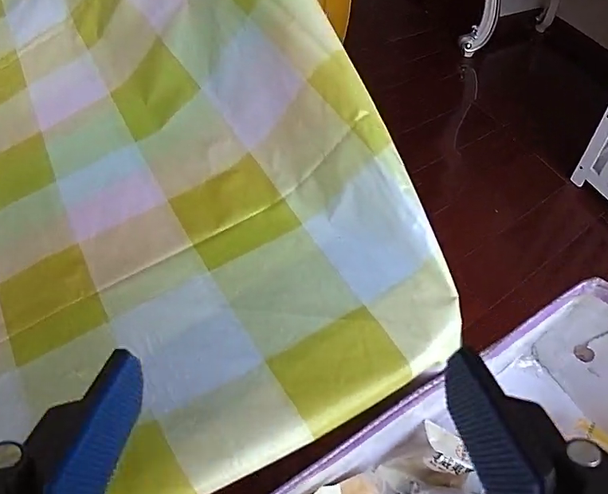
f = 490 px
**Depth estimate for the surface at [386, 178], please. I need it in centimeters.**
It's about 24.4 cm away.

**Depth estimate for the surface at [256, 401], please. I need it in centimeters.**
It's about 21.2 cm away.

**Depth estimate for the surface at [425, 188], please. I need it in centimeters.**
It's about 110.3 cm away.

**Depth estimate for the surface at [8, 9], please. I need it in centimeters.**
It's about 35.9 cm away.

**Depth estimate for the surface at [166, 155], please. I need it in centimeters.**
It's about 29.2 cm away.

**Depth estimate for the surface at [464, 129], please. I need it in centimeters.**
It's about 123.0 cm away.

